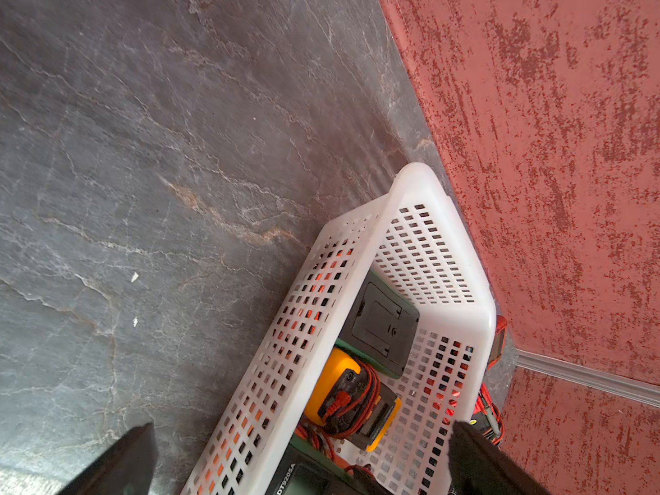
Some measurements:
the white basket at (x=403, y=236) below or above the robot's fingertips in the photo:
above
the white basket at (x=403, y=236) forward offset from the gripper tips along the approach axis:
213 millimeters
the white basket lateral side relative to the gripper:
right
